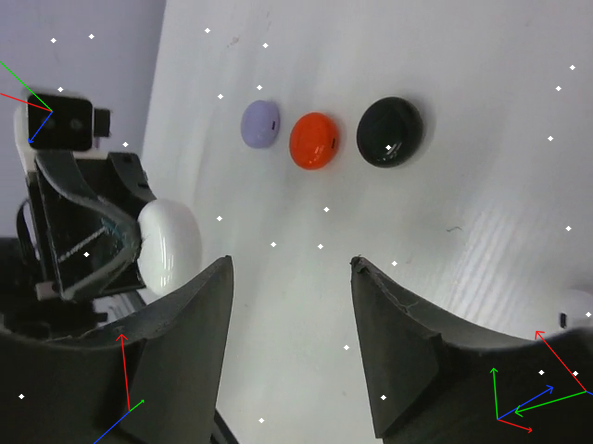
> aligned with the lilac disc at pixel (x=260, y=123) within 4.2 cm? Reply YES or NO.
NO
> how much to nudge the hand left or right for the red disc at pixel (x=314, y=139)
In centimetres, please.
1.7 right
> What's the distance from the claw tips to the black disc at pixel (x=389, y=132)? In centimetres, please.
13.9
